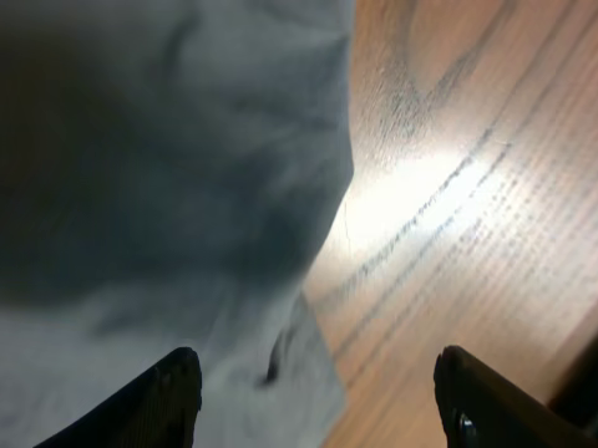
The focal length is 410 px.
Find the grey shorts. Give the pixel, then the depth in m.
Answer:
(104, 163), 0.133 m

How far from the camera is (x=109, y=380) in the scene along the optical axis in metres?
0.157

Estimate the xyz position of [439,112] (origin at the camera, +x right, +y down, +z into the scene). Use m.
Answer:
(0.052, -0.041, 0.147)

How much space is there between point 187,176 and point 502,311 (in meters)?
0.152

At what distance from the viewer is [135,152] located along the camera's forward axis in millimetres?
133

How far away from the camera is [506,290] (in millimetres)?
180

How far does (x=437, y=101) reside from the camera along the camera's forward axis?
0.479 ft

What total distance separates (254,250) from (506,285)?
115 millimetres

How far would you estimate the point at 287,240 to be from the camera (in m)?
0.155

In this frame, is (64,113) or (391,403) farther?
(391,403)

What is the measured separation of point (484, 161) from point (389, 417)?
132mm

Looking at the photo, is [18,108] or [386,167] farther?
[386,167]

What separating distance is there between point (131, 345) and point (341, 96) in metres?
0.120

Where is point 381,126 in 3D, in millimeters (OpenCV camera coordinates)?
(30, -36, 146)

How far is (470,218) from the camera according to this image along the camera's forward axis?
0.164m

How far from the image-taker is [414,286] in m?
0.173

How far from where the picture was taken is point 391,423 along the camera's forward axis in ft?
0.656
